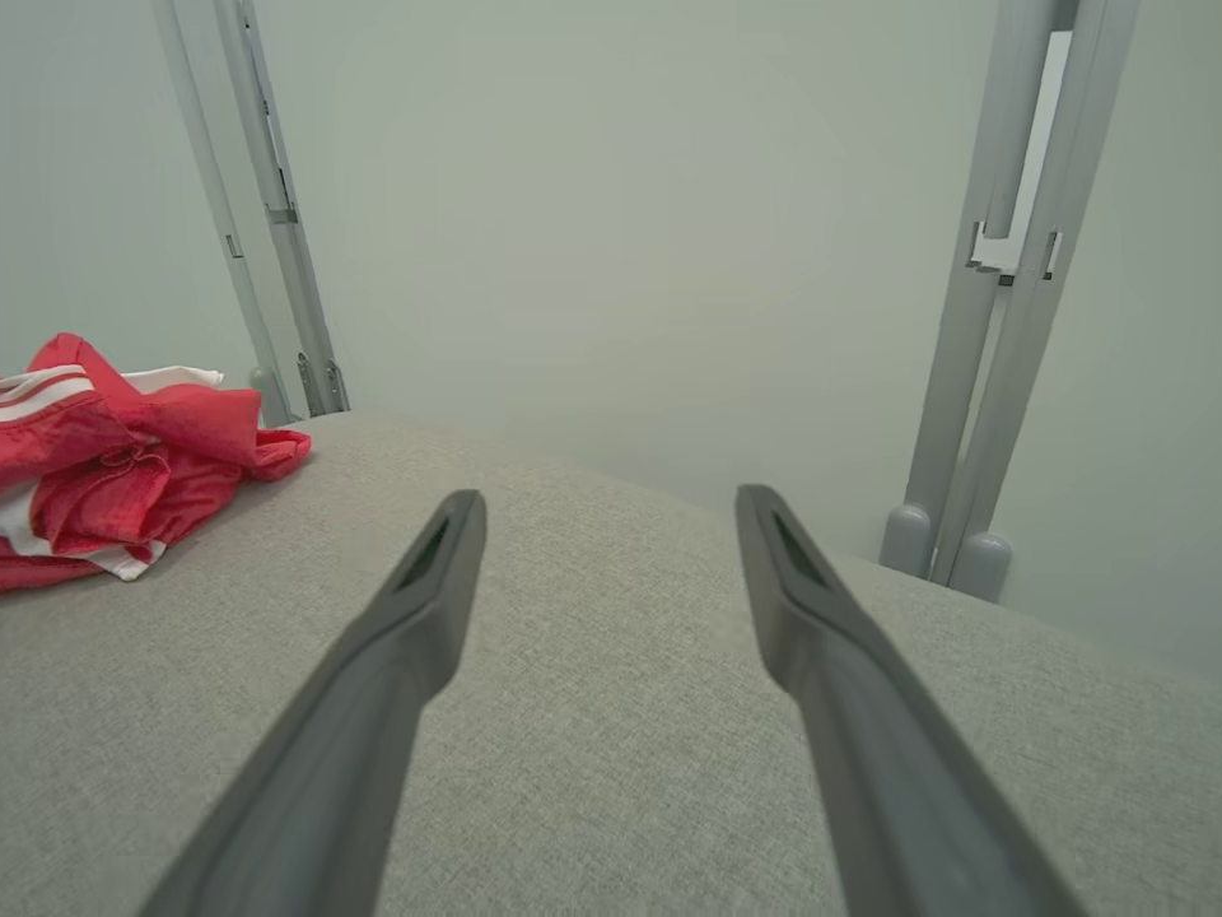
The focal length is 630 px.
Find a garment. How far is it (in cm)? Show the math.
Location: (79, 489)
Opposite edges: (15, 376), (147, 569)
Apparent size = √((147 − 15)² + (569 − 376)²) = 234 px
Physical size ≈ 12.3 cm
Depth = focal length × physical size ÷ apparent size = 630 × 12.3 ÷ 234 = 33.1 cm
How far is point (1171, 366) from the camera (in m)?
0.437
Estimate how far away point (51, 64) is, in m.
0.761
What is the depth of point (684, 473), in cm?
77.2
